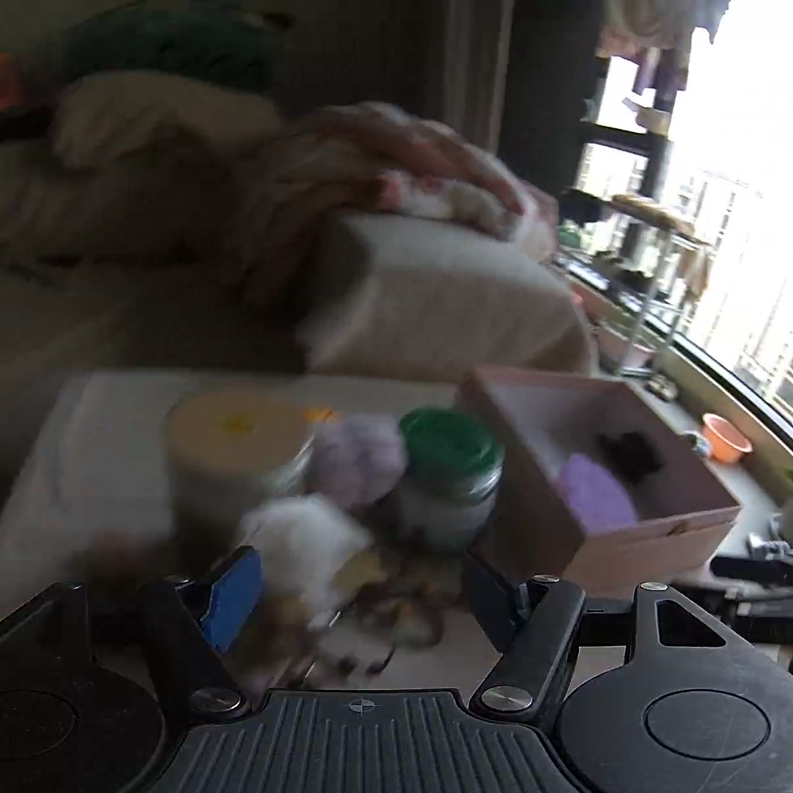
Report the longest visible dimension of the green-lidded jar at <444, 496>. 87 mm or so.
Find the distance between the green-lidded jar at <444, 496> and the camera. I'd estimate 275 mm.
